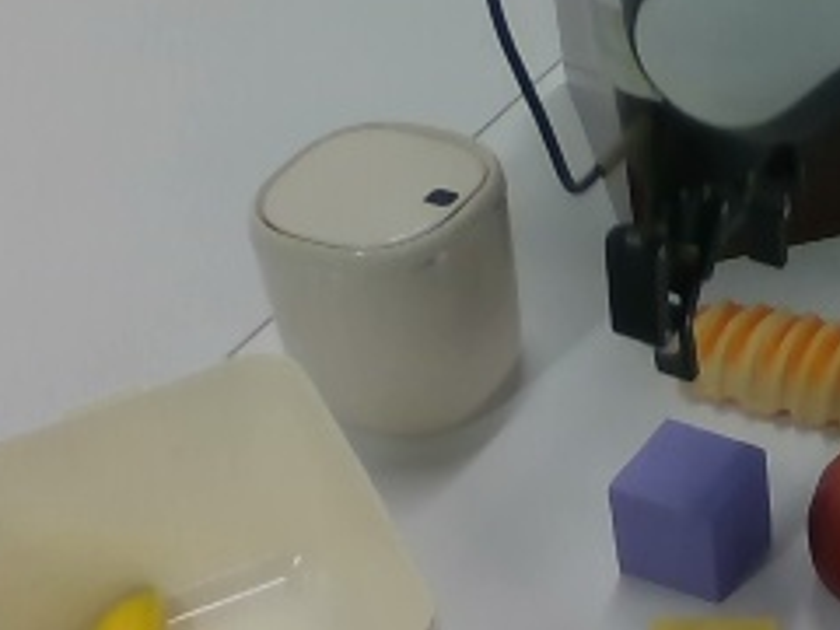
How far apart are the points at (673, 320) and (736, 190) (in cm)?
6.9
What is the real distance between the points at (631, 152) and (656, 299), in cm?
6.8
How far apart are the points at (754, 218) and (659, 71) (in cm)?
30.3
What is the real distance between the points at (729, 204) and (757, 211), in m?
0.083
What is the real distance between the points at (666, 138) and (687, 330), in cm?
10.5
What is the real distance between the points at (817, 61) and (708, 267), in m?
0.255
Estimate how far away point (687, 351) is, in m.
1.015
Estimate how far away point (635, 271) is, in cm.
96.5
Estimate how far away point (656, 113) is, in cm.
95.6
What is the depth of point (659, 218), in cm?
97.8
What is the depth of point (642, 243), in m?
0.961
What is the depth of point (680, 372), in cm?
102.0
